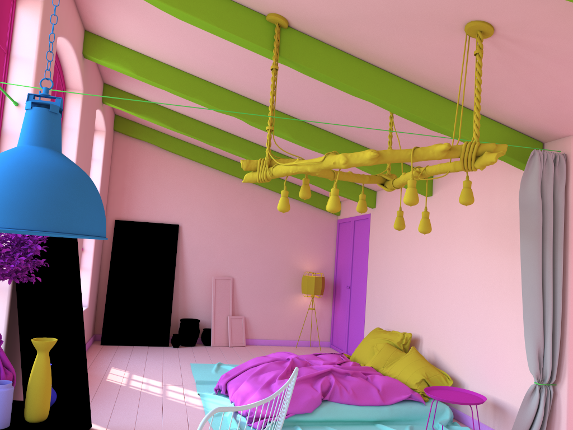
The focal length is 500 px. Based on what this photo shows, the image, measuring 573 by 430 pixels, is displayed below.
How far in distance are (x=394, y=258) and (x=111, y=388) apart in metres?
4.30

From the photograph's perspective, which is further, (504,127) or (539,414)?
(504,127)

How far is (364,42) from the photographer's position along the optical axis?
4.01 metres

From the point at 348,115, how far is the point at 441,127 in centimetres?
138

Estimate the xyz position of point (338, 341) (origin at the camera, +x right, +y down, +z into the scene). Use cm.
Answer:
(100, 233, 959)

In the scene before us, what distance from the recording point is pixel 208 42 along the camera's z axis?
4.93 metres

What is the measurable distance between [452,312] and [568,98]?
9.59 feet

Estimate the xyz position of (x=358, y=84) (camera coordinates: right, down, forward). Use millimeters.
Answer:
(617, -1170, 4256)

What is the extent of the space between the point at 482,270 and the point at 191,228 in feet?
18.5

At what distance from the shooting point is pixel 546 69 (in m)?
3.56

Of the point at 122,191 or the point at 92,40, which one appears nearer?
the point at 92,40

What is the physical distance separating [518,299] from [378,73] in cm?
257

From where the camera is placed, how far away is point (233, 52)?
4972mm

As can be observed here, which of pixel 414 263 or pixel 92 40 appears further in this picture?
pixel 414 263

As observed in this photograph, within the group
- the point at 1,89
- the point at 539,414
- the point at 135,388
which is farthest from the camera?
the point at 135,388

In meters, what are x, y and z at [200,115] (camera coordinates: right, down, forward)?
(-1.28, -1.58, 7.42)

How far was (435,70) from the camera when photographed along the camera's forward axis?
13.3 feet

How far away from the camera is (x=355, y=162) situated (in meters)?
3.39

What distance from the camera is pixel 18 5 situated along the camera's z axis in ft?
12.8

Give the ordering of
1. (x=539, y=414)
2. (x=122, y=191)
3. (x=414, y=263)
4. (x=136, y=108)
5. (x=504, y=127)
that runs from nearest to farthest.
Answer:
(x=539, y=414)
(x=504, y=127)
(x=414, y=263)
(x=136, y=108)
(x=122, y=191)

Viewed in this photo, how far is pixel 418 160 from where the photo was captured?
3.33 meters

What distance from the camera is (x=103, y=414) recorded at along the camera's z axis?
197 inches

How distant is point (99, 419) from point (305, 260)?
5.68m
